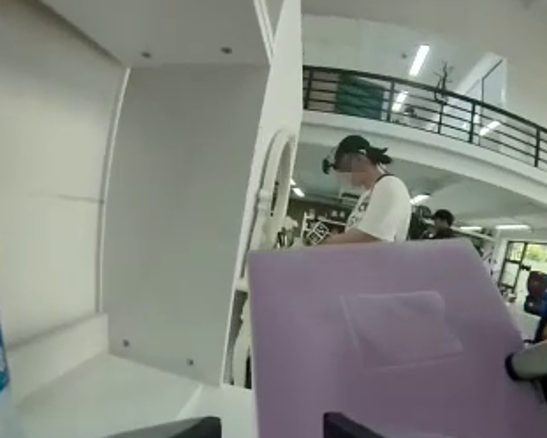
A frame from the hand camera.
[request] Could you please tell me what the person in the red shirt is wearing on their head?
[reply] A dark cap; the shirt is white.
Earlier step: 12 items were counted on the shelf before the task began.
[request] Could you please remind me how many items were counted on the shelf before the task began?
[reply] 12 items
[request] Is the spot at (60, 264) further away from the camera than the folder at pixel (396, 354)?
[reply] Yes.
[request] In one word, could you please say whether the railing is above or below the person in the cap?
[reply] Above
[request] If you measured from the camera, how much farther would the spot at (465, 150) be than the spot at (145, 379)?
[reply] Around 310 cm.
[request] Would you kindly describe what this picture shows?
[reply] A flat purple item is in front of the camera beside a white shelf or cabinet, with a person in a cap standing behind it in a large room with an upper-level railing.
